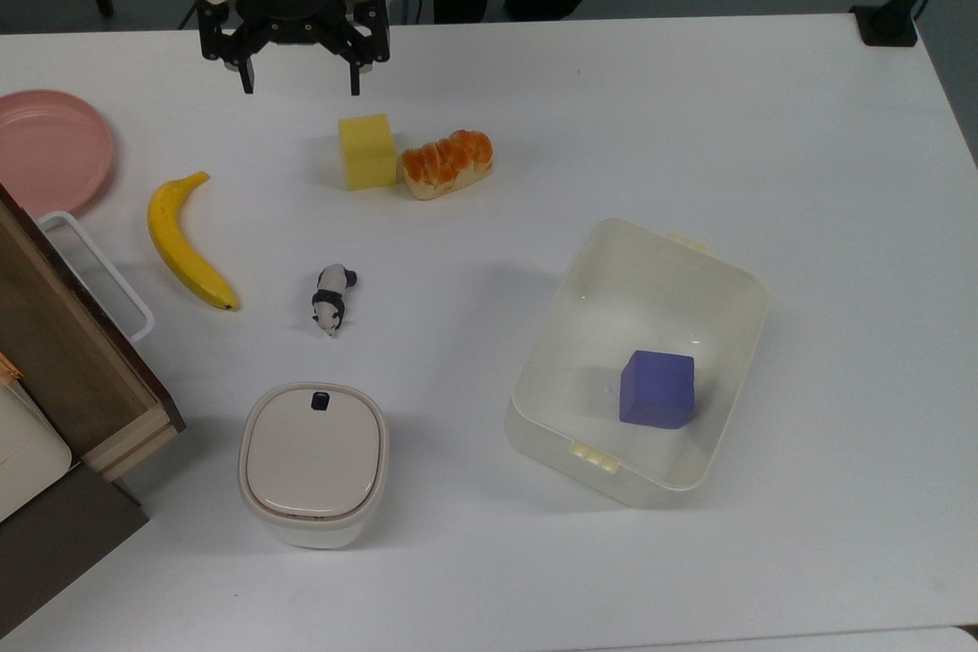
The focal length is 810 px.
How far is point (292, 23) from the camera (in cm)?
62.9
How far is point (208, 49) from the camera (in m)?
0.656
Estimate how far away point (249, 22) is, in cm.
62.9
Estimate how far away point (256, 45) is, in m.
0.644
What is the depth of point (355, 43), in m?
0.669
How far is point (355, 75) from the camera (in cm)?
68.4
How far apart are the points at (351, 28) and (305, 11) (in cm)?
8.2
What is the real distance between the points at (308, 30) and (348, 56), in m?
0.047
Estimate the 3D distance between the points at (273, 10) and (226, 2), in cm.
5.8
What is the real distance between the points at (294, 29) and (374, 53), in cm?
6.7
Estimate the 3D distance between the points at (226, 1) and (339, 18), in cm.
8.7
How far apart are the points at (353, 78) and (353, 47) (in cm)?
3.3
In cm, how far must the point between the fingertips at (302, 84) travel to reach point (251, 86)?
4.4
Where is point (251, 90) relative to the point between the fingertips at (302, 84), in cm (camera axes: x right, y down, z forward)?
-4.4, 0.7, -0.6
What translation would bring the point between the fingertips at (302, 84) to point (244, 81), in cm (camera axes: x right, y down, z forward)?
-4.7, 0.3, -1.8
